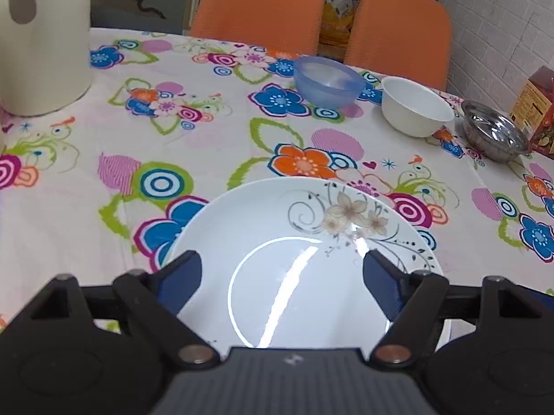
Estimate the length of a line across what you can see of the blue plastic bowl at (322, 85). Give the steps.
True span ≈ 8.7 cm
Edge pixels: (294, 73), (359, 94)
Apparent span = sqrt((359 - 294)^2 + (94 - 73)^2) = 68 px
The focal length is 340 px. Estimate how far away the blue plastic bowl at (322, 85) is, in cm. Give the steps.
Distance from the camera = focal length * true span / apparent span = 340 * 8.7 / 68 = 43.5 cm
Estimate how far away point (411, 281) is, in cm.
10.6
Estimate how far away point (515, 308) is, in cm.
7.7
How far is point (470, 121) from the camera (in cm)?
46.4
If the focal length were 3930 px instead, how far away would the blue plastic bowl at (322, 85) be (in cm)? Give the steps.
Distance from the camera = focal length * true span / apparent span = 3930 * 8.7 / 68 = 502.8 cm
